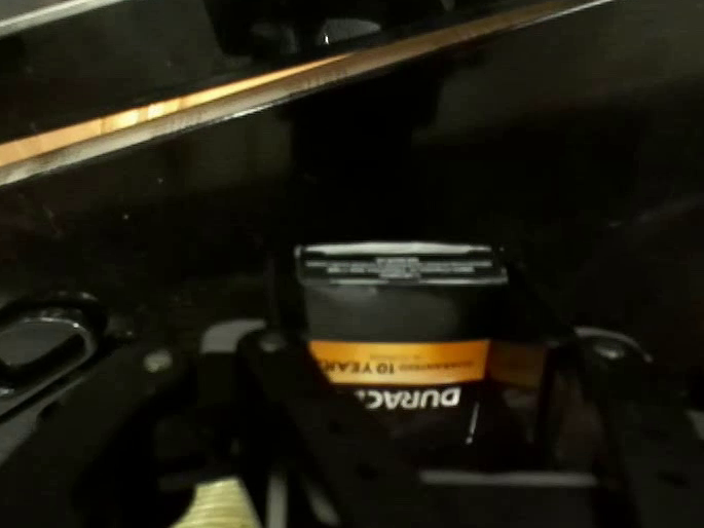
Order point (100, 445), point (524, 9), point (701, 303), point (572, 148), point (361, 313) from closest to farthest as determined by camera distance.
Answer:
1. point (100, 445)
2. point (361, 313)
3. point (524, 9)
4. point (572, 148)
5. point (701, 303)

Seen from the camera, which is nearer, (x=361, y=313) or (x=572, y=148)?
(x=361, y=313)

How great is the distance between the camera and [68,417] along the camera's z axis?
10.0 centimetres

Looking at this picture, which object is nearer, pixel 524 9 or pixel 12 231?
pixel 524 9

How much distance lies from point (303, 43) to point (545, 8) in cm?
5.9

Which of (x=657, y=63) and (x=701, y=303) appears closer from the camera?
(x=657, y=63)

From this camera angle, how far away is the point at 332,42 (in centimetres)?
19.0

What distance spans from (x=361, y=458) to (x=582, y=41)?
0.140m

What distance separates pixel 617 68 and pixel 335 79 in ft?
0.234

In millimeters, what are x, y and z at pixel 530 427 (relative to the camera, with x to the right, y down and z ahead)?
(33, 31, 149)

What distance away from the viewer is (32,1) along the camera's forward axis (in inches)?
7.33

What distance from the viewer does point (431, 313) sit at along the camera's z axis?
159 millimetres

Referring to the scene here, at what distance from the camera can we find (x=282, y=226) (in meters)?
0.222

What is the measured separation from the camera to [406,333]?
0.159 m

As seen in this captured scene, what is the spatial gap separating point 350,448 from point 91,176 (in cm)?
14.3

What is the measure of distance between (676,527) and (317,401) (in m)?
0.044

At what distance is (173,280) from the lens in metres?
0.232

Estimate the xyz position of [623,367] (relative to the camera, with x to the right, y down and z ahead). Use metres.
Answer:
(0.043, 0.016, 0.126)

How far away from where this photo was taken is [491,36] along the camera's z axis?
0.191 meters

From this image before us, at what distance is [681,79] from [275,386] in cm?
14.8

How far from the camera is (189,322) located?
0.242 meters

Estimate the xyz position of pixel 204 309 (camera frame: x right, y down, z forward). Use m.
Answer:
(-0.048, 0.015, 0.240)

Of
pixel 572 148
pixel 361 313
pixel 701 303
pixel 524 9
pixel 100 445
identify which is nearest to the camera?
pixel 100 445
